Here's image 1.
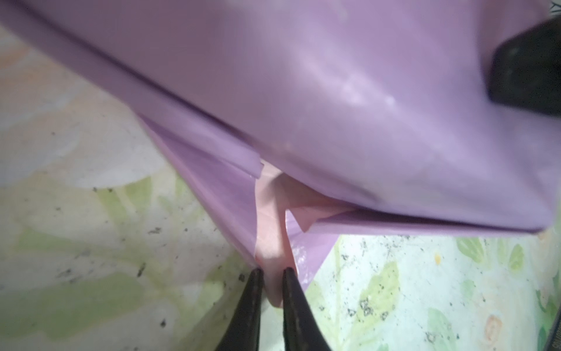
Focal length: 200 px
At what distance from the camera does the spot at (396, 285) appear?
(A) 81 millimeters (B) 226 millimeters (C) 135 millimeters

C

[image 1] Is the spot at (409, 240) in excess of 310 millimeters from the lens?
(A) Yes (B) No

B

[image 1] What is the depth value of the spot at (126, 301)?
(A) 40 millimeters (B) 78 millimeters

B

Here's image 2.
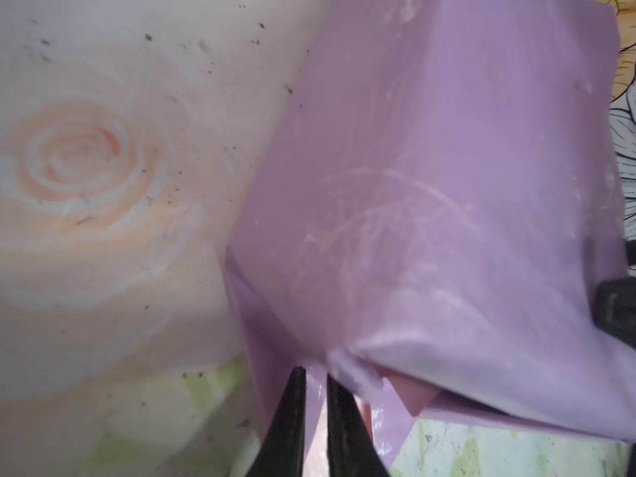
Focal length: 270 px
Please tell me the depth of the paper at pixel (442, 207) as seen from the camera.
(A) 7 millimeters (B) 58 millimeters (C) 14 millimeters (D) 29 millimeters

B

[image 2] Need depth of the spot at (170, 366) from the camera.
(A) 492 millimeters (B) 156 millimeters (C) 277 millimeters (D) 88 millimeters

D

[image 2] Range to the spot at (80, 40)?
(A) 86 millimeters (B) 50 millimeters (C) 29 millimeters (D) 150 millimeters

A

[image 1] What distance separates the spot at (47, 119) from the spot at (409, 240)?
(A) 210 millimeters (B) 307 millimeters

A

